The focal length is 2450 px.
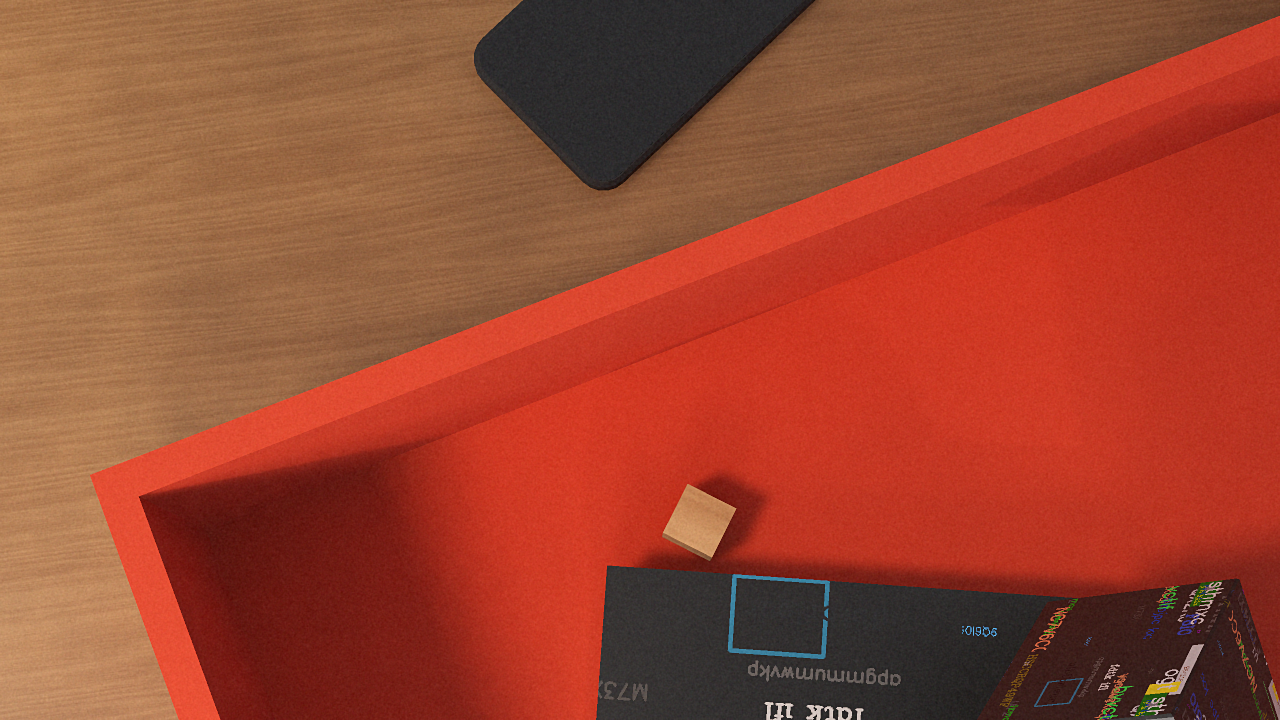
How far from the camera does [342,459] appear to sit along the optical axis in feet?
2.550

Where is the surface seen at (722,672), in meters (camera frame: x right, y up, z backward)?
(0.026, -0.100, -0.785)

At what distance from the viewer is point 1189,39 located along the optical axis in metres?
0.844

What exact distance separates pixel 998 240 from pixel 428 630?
0.761 ft

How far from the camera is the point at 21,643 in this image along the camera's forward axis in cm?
80.8

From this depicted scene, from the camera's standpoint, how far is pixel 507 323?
705 mm

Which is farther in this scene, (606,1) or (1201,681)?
(606,1)

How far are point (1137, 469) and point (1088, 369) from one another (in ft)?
0.122

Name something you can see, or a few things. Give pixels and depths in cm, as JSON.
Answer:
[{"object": "cube", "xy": [698, 522], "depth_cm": 79.6}]

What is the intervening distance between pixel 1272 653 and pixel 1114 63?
0.678ft

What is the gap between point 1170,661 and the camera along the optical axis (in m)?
0.694

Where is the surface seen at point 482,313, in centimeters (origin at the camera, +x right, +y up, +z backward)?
(-5.3, 1.6, -82.7)

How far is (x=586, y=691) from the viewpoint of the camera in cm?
80.5

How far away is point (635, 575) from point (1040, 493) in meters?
0.140

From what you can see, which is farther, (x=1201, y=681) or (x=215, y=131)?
(x=215, y=131)

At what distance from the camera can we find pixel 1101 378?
0.823 meters

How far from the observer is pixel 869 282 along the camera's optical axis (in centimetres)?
82.7
